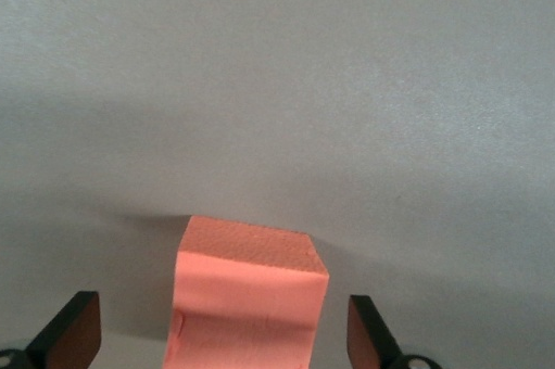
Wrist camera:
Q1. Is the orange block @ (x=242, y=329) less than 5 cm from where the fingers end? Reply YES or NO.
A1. YES.

